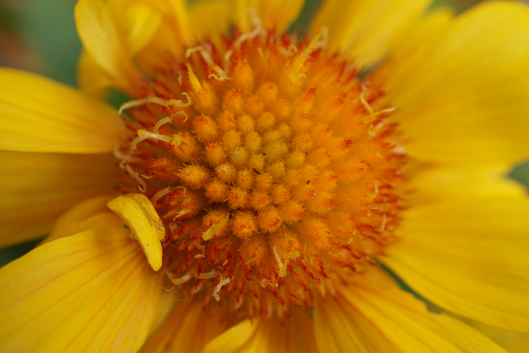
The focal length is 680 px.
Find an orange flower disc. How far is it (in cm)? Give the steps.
Pixel: (263, 170)
Endpoints: (153, 64), (363, 269)
Size in the image = sqrt((363 - 153)^2 + (269 - 64)^2) = 293 px
Actual size: about 2.7 cm
Depth = focal length * actual size / size in the image = 680 * 2.7 / 293 = 6.3 cm
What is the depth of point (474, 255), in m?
0.070
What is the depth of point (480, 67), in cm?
7.3
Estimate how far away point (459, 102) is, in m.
0.074
